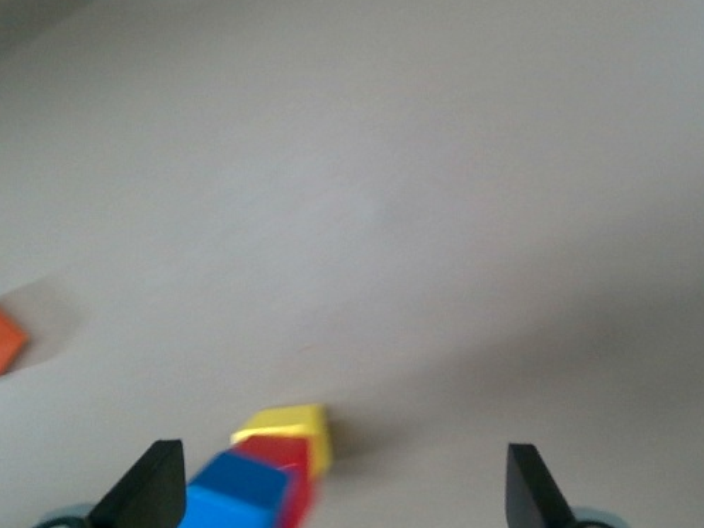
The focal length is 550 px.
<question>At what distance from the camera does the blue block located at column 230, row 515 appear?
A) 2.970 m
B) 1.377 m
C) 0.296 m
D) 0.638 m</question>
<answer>C) 0.296 m</answer>
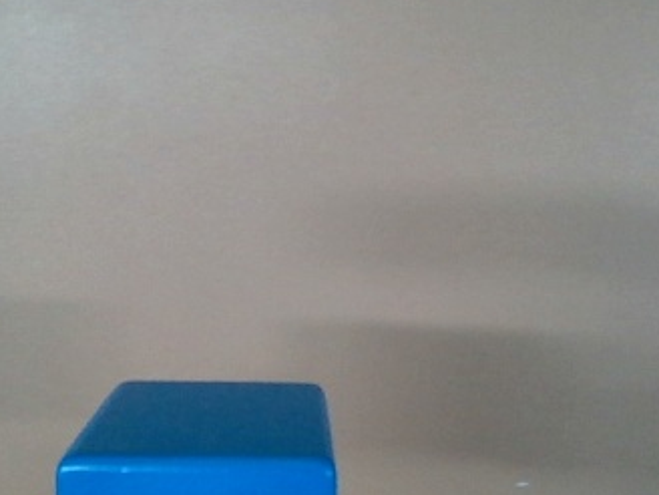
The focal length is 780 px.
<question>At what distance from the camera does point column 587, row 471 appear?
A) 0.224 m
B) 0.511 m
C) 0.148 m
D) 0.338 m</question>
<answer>D) 0.338 m</answer>
